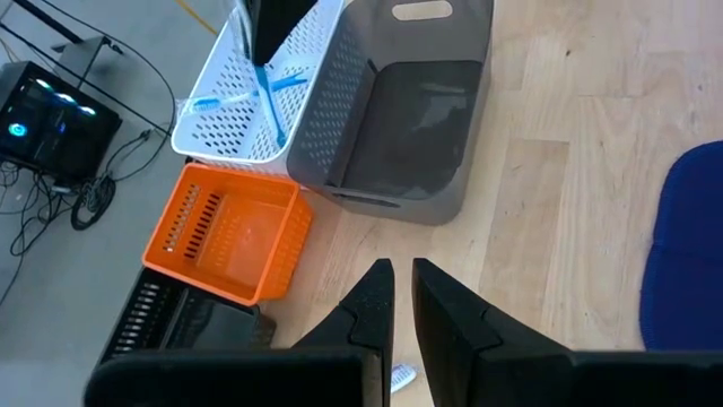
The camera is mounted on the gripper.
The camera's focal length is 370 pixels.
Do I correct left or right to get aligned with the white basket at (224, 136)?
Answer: Left, I think.
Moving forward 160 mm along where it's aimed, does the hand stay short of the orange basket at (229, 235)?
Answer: Yes.
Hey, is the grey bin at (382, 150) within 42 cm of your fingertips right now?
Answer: Yes.
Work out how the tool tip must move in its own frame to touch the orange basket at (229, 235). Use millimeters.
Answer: Move the gripper 156 mm left, 108 mm down and 263 mm forward.
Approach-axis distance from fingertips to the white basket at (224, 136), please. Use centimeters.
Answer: Something like 31.3 cm.
